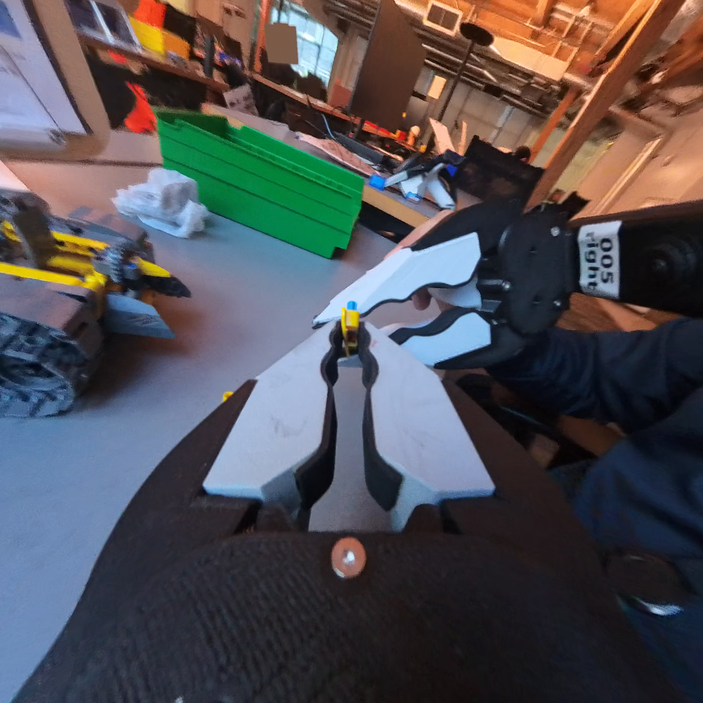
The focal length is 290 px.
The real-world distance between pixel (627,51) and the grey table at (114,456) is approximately 4338 mm.
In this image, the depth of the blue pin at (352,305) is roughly 134 mm.
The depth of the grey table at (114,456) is 166 mm.
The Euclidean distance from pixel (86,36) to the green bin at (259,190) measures 1652 mm.
